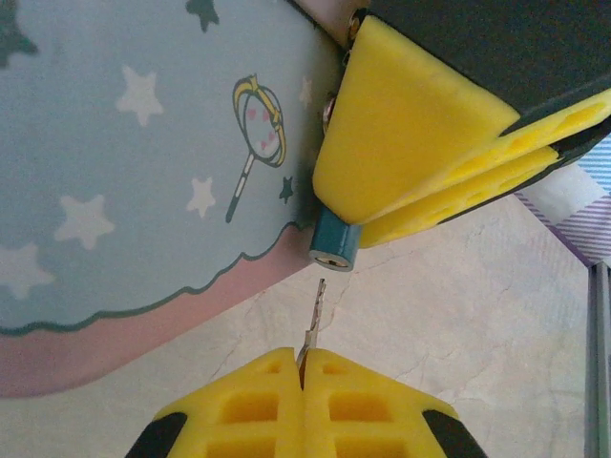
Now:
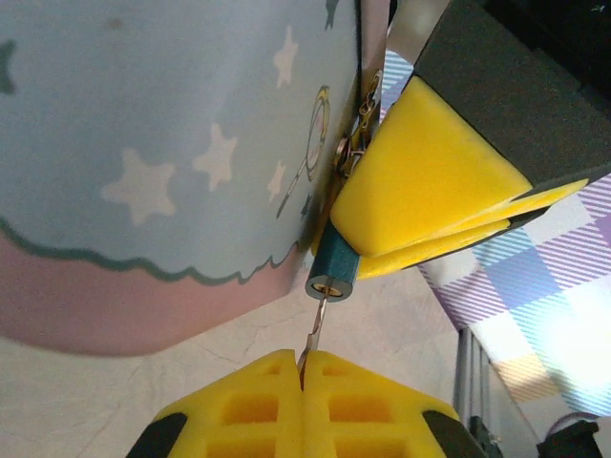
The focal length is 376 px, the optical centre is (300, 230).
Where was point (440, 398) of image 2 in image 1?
[572, 336]
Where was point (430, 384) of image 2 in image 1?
[556, 321]
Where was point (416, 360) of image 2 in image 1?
[535, 298]
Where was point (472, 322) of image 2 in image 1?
[607, 256]
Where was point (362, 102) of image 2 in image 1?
moved
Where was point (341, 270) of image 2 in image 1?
moved
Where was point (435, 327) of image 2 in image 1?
[557, 265]
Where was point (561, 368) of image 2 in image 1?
out of view
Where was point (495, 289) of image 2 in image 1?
out of view
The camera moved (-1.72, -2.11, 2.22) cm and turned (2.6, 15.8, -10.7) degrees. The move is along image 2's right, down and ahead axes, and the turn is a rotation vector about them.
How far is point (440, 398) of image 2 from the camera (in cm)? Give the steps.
In image 1: (572, 336)
Lens distortion: small
With the camera's turn undone = (572, 336) rotated by (-2.6, -15.8, 10.7) degrees = (419, 373)
Disparity in y = 373 − 398 = -25 px
Pixels from centre = 373 − 230 = 143 px
Depth = (focal length × move down − pixels from centre × move ahead) ÷ disparity = (376 × (-2.11) − 143 × 2.22) ÷ (-25) = (-793.36 − 317.46) ÷ (-25) = -1110.82 ÷ (-25) = 44.4 cm
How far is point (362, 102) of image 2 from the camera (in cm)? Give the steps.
In image 1: it moved, so can't triangulate
Estimated depth ≈ 10.0 cm
